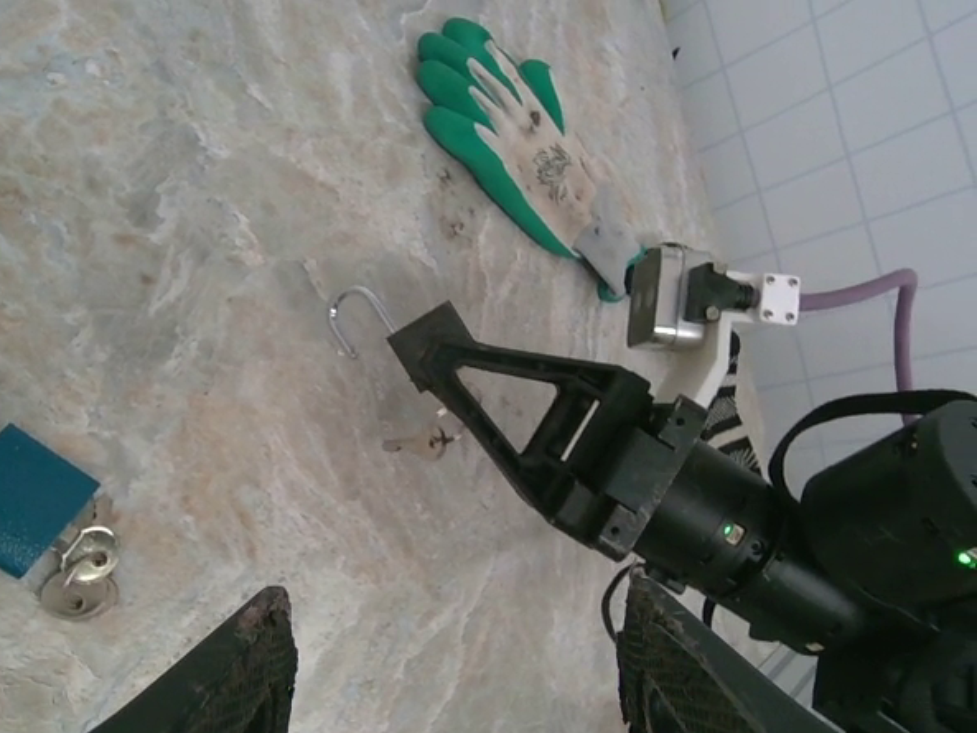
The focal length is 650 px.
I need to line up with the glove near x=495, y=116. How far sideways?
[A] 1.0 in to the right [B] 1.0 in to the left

[A]

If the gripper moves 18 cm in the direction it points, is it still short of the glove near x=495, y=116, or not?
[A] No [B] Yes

[B]

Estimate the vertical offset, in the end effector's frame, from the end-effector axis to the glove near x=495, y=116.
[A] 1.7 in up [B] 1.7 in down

[A]

